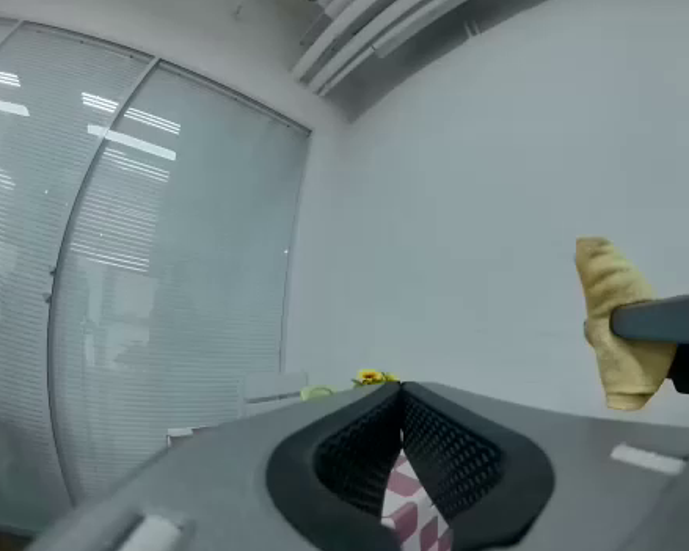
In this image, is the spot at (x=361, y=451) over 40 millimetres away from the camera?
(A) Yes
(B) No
A
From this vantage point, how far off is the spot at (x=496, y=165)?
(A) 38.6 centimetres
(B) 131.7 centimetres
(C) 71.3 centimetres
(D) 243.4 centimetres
C
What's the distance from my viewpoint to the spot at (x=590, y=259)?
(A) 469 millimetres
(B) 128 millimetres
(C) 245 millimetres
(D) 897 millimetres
B
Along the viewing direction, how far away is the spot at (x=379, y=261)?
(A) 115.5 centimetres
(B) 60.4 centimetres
A
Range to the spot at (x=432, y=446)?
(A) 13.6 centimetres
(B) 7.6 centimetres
B
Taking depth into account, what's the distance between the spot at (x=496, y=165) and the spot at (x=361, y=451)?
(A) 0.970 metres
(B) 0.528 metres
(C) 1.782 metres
A
